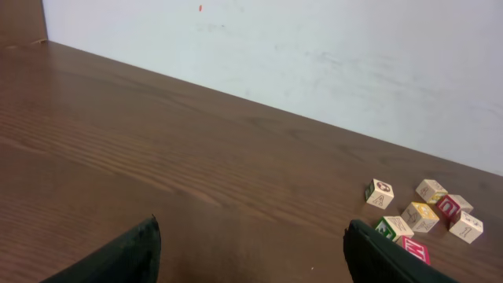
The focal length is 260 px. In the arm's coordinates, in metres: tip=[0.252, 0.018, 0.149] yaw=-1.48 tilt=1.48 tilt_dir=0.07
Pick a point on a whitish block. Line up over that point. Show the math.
Whitish block: at (467, 226)
Spot straight below the gripper: below the picture
Offset right in the picture ≈ 0.363 m
Offset up in the picture ≈ 0.189 m
Picture right, in the arm's axes = (cos(yaw), sin(yaw)) = (cos(-1.48), sin(-1.48)) = (0.091, -0.996)
Picture up, in the arm's axes = (-sin(yaw), cos(yaw)) = (0.996, 0.091)
Move = offset right × picture right + offset up × picture up = 0.363 × (0.091, -0.996) + 0.189 × (0.996, 0.091) = (0.221, -0.344) m
New position = tip + move = (0.252, 0.018) + (0.221, -0.344) = (0.473, -0.326) m
Distance to move = √(0.221² + (-0.344)²) = 0.409 m
Lined up before moving (within 0.02 m)? 0.409 ≥ 0.02, so no
